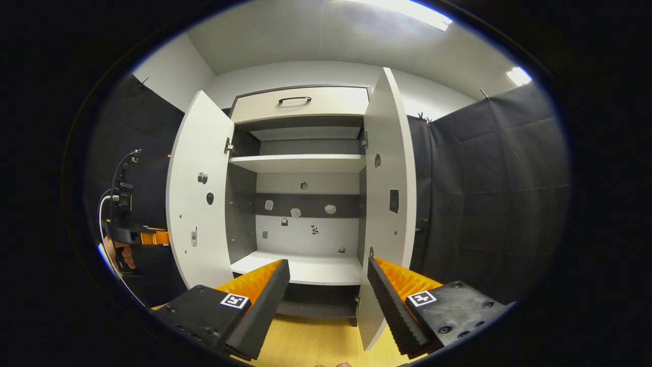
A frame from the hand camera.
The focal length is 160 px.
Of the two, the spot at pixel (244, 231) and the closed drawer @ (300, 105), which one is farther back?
The spot at pixel (244, 231).
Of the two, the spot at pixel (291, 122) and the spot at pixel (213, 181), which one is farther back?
The spot at pixel (291, 122).
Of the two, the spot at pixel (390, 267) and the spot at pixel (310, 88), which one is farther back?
The spot at pixel (310, 88).
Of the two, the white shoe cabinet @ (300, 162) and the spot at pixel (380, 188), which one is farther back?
The white shoe cabinet @ (300, 162).
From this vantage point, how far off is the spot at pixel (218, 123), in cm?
Around 32.2 cm.
